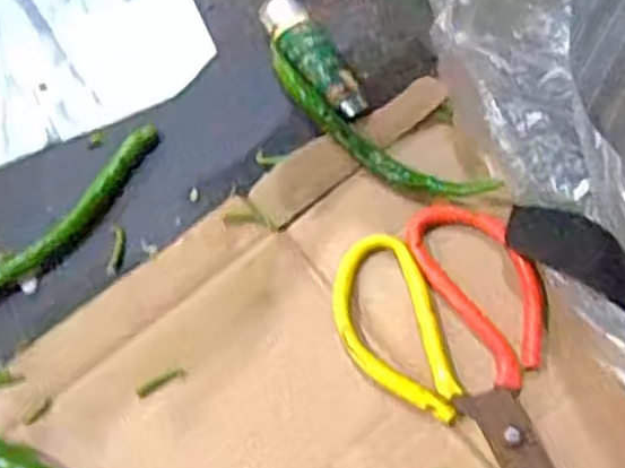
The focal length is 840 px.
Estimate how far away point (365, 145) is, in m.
0.48
